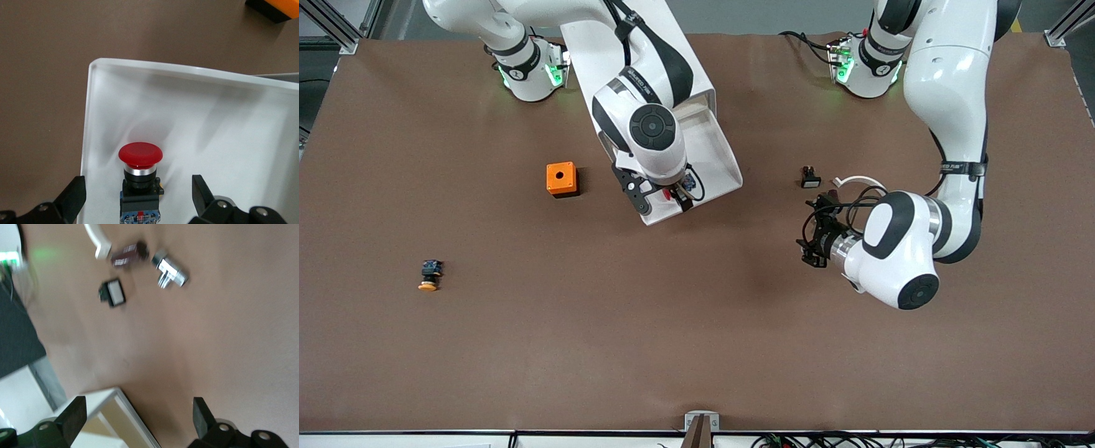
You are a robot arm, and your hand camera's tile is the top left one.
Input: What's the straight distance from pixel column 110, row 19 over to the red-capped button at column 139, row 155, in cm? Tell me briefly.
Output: Estimated: 22.7 cm.
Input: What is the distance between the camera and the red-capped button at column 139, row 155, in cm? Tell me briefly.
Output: Around 16.2 cm.
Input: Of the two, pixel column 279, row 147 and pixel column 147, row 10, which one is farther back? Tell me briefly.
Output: Farther: pixel column 147, row 10
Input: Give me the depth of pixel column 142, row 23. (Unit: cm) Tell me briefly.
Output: 29.1 cm from the camera.
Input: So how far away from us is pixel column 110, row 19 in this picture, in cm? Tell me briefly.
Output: Roughly 28.2 cm from the viewpoint.
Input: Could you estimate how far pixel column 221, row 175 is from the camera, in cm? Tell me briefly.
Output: Around 20.1 cm.
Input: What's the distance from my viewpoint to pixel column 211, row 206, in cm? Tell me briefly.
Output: Around 10.3 cm.
